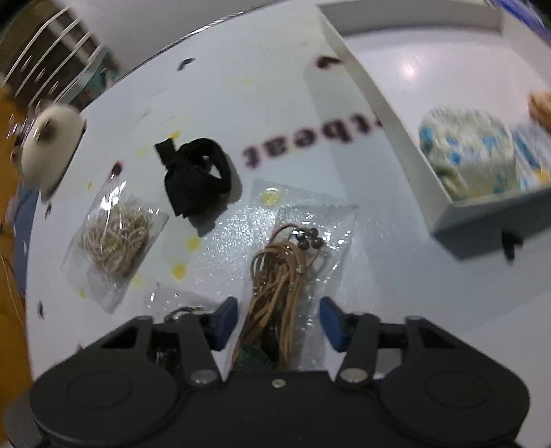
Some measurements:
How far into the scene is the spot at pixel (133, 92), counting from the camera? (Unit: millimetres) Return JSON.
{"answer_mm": 330}
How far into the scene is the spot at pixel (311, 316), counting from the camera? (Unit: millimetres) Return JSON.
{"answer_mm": 169}
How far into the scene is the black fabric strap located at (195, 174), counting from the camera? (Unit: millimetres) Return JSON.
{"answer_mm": 191}
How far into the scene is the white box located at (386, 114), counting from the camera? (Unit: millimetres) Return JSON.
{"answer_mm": 162}
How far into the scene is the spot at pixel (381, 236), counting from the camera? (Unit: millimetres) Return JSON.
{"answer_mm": 170}
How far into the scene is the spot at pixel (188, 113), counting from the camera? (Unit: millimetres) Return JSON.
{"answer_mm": 262}
